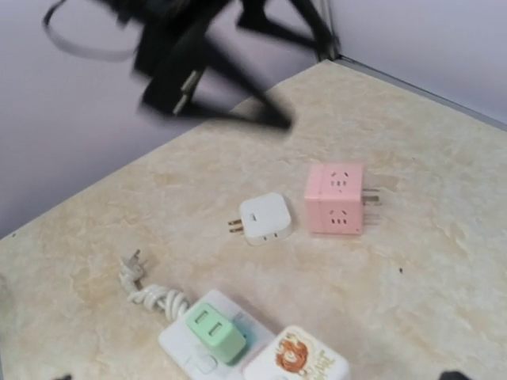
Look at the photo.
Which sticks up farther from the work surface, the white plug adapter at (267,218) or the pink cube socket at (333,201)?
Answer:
pink cube socket
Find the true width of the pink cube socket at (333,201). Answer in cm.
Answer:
5.8
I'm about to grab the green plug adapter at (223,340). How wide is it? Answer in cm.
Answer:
2.7
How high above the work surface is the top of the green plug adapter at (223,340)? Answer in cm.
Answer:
7.7
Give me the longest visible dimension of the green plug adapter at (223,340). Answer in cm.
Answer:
5.4
